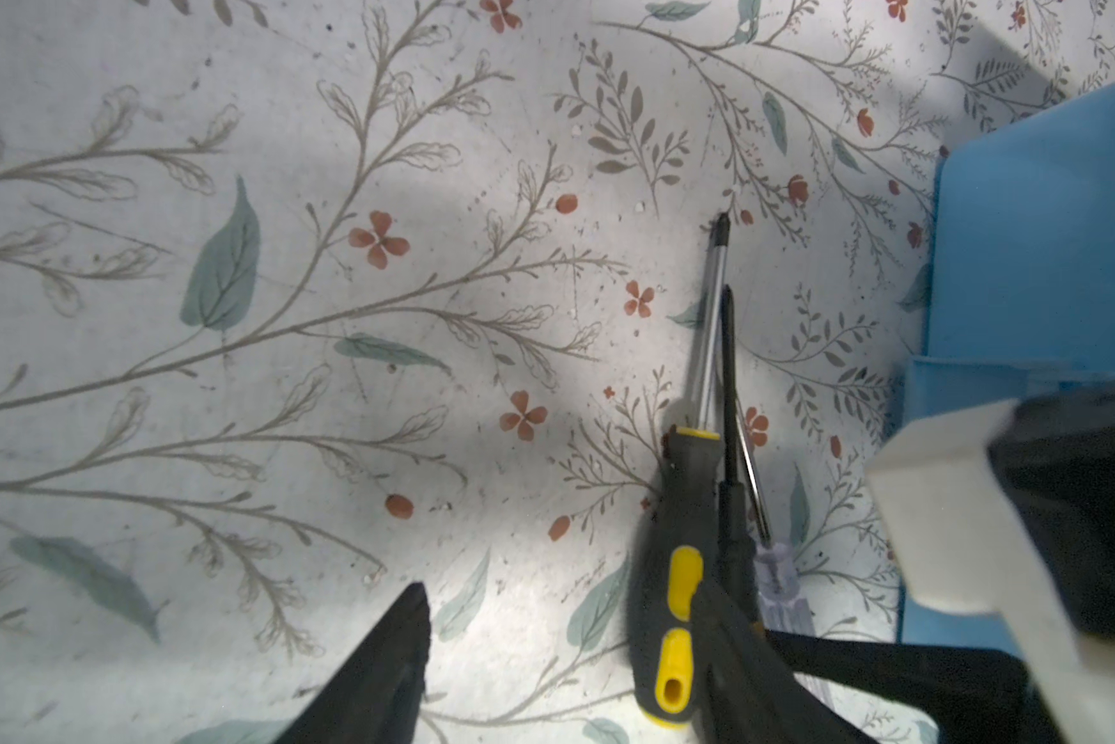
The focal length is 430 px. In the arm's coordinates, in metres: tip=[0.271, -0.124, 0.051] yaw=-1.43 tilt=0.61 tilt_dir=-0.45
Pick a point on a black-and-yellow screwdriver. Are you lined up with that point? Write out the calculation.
Black-and-yellow screwdriver: pixel (672, 541)
Where the gripper would land, going straight down: (505, 543)
Error right in the image ≈ 0.052 m
Error up in the image ≈ -0.002 m
Image right, in the arm's axes = (cos(yaw), sin(yaw)) = (cos(-1.43), sin(-1.43)) = (0.140, -0.990)
Image up, in the arm's axes = (-sin(yaw), cos(yaw)) = (0.990, 0.140)
Move = error right × image right + error up × image up = 0.052 × (0.140, -0.990) + (-0.002) × (0.990, 0.140) = (0.005, -0.052) m
Target = tip + move = (0.271, -0.124) + (0.005, -0.052) = (0.276, -0.176) m
Length of the move = √(0.005² + (-0.052)²) = 0.052 m
Lined up (within 0.02 m)? 0.052 ≥ 0.02, so no
